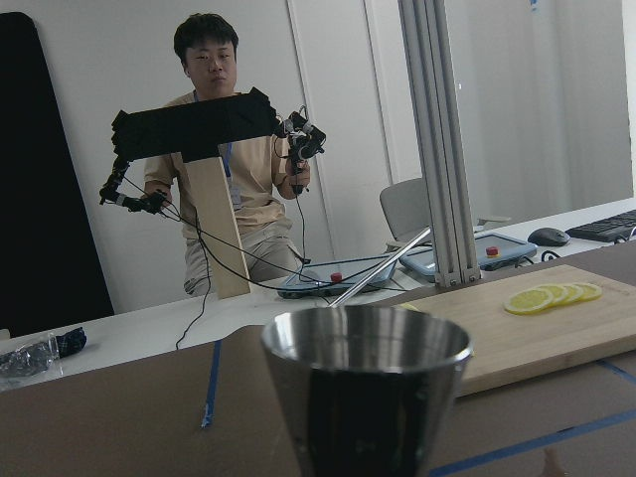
* **farther from camera (the surface at (3,397) vs the surface at (29,304)):** surface at (29,304)
* **the surface at (614,225) depth from viewpoint (m):** 1.24
* **the surface at (33,187) range from camera (m):** 2.29
